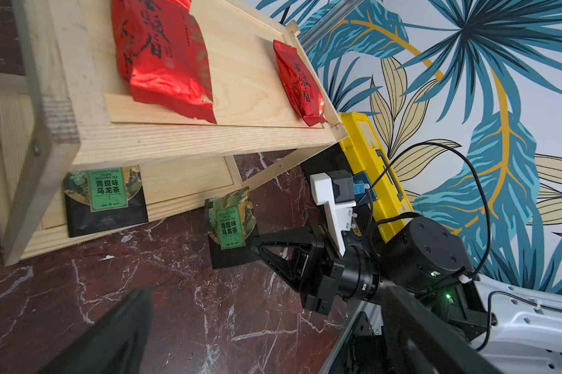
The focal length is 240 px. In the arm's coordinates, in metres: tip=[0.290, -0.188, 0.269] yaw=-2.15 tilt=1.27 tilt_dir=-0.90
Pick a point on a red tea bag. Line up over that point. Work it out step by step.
Red tea bag: at (159, 42)
Spot straight below the gripper: (78, 337)
Offset right in the image ≈ -0.067 m (measured parallel to the ground, though from here the point appears right of the landing spot)
Offset up in the image ≈ 0.121 m
Image right, in the arm's axes = (cos(yaw), sin(yaw)) = (cos(-2.15), sin(-2.15)) = (-0.547, -0.837)
Image up, in the arm's axes = (-sin(yaw), cos(yaw)) = (0.837, -0.547)
Move = offset right × image right + offset up × image up = -0.067 × (-0.547, -0.837) + 0.121 × (0.837, -0.547) = (0.138, -0.010) m
New position = tip + move = (0.290, -0.188) + (0.138, -0.010) = (0.428, -0.198) m
Length of the move = √(0.138² + (-0.010)²) = 0.138 m
Lined up before moving (within 0.02 m)? 0.138 ≥ 0.02, so no
